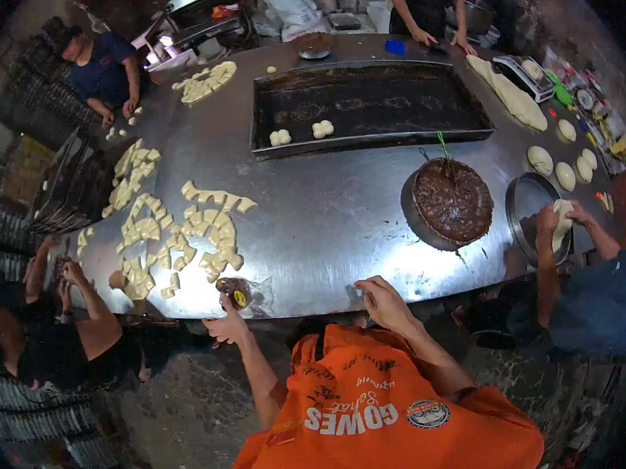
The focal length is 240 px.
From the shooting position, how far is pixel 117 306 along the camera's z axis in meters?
0.63

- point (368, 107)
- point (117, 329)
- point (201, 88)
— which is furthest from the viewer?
point (201, 88)

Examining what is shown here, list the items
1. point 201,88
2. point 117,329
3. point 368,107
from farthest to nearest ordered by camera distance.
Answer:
point 201,88 → point 368,107 → point 117,329

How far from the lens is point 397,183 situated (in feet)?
2.10

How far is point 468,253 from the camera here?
555mm

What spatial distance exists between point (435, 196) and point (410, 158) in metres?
0.16

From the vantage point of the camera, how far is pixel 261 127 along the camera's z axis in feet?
2.44

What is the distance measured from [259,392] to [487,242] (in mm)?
694

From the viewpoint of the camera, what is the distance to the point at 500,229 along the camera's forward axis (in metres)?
0.56

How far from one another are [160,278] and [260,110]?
0.66 metres

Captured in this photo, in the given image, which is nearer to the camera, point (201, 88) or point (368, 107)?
point (368, 107)

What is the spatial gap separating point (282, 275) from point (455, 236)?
45.6 centimetres

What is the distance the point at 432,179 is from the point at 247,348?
2.027ft

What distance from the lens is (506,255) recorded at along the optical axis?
541 mm

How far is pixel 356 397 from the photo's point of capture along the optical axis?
0.897 ft

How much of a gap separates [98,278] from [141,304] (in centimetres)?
30.0

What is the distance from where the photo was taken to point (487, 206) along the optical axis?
0.53 meters

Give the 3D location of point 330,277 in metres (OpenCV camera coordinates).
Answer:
(0.044, 0.107, 0.588)

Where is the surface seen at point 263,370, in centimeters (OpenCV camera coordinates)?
(-10.2, 28.5, 44.2)

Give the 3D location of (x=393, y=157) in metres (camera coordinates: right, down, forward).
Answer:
(0.240, -0.232, 0.667)

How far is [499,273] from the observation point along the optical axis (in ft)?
1.74

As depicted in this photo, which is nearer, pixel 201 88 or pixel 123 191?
pixel 123 191

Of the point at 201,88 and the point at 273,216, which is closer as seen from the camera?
the point at 273,216
